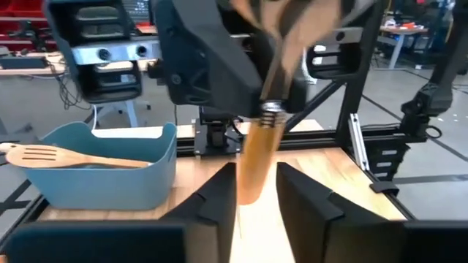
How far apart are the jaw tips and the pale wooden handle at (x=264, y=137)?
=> 24 mm
